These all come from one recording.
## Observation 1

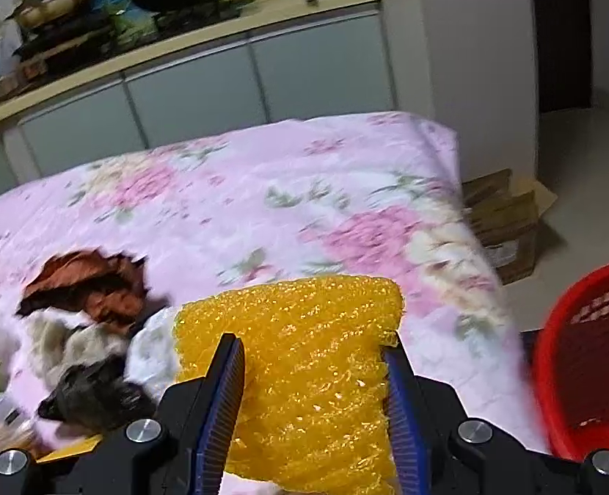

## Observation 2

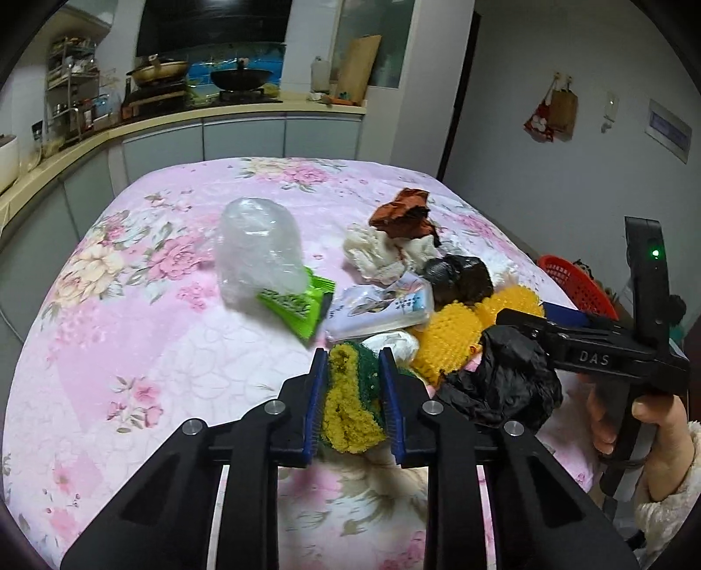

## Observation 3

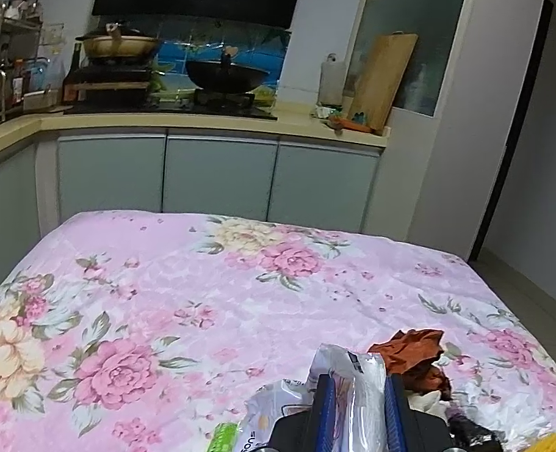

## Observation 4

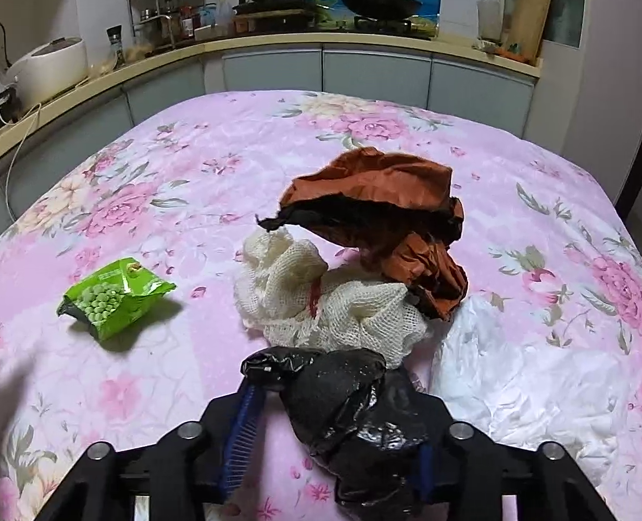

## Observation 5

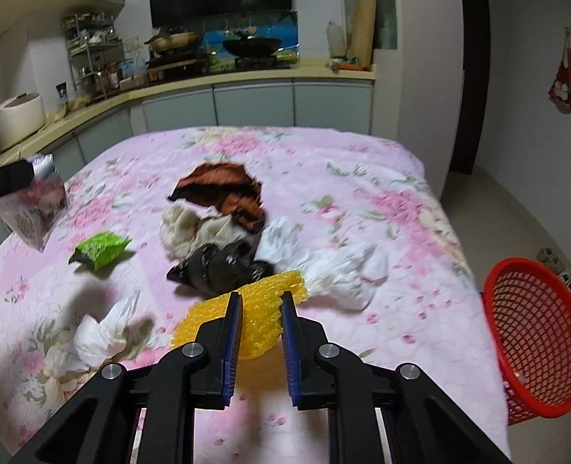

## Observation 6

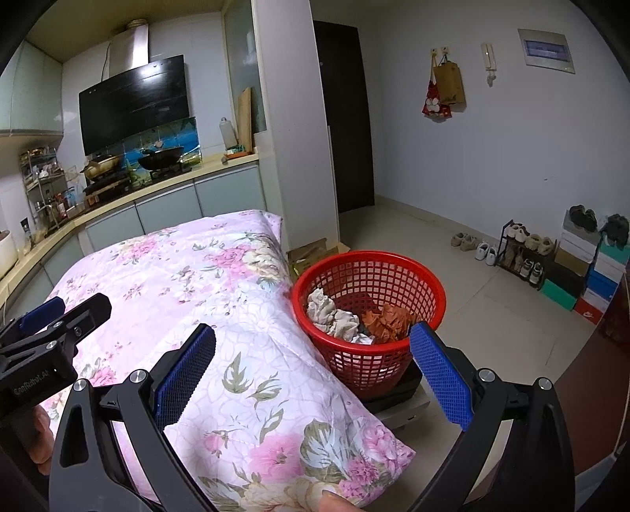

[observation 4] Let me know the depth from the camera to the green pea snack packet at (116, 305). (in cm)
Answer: 13.1
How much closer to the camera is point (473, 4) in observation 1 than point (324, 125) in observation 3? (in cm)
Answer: 43.7
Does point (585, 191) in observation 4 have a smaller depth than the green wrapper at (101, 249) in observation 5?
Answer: no
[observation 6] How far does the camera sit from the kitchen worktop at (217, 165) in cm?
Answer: 119.0
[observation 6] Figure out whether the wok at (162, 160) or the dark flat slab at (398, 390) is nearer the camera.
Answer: dark flat slab
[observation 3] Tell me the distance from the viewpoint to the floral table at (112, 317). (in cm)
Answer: 33.3
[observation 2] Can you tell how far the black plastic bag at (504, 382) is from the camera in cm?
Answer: 12.5
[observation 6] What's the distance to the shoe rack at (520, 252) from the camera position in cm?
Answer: 114.1
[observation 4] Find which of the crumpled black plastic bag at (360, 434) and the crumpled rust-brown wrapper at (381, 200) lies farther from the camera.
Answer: crumpled rust-brown wrapper
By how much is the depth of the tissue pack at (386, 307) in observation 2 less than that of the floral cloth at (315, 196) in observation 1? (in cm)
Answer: 22.9
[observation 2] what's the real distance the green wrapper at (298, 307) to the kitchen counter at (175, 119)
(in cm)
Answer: 111.2
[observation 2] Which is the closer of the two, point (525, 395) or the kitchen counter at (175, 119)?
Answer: point (525, 395)
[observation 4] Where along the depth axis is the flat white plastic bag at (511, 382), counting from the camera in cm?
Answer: 12.1
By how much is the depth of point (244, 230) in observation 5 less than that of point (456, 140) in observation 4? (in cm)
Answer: 10.1
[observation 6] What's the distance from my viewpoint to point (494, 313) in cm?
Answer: 100.3
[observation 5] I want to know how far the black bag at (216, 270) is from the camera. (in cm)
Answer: 16.9
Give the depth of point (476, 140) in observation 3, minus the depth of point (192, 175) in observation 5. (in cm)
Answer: 87.2
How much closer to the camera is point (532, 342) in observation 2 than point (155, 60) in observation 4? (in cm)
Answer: 56.6
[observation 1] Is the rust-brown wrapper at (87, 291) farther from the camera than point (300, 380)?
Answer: yes
